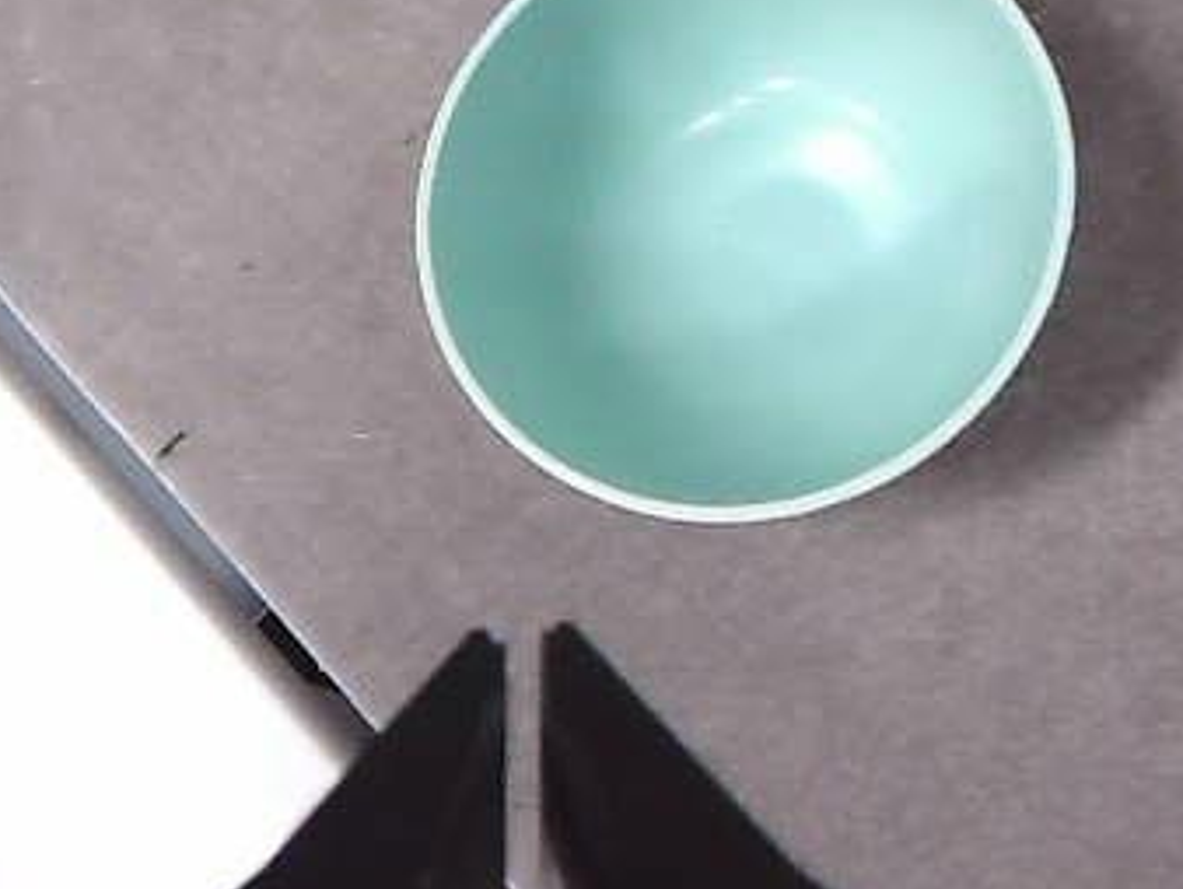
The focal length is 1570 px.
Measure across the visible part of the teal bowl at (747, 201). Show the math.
Real size ≈ 12.3 cm
Edges: (418, 204), (1072, 204)
Apparent size = 1072 - 418 = 654 px
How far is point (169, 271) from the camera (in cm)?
38.5
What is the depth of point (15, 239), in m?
0.402
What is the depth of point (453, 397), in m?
0.354
